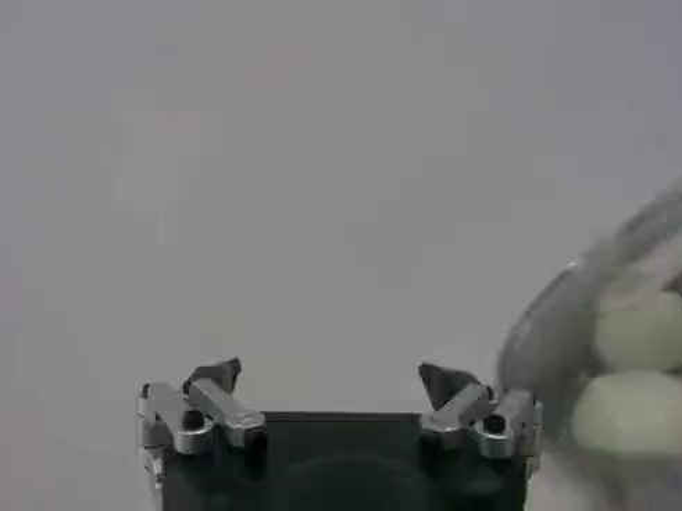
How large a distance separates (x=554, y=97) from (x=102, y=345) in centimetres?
53.5

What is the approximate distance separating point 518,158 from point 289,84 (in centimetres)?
24.2

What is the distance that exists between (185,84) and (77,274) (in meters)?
0.23

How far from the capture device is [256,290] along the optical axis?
47.9 cm

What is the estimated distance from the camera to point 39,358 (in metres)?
0.48

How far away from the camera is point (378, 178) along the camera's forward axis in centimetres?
47.0

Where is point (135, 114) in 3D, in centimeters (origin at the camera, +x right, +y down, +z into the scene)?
(-21.3, -14.6, 45.9)

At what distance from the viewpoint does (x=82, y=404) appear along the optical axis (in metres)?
0.49

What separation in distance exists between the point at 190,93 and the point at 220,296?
0.695 ft

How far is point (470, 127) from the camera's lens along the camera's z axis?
1.530ft

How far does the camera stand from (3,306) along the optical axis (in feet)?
1.56

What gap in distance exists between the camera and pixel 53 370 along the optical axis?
48.4cm

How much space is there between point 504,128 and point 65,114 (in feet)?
1.48

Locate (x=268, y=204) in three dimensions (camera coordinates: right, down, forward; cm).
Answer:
(-7.5, -5.2, 47.0)

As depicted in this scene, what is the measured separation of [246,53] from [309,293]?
0.831ft

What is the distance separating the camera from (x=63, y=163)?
0.46 metres

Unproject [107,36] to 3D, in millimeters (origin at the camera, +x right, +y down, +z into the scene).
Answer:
(-240, -225, 452)

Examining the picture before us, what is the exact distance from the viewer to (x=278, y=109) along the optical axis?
46.2cm
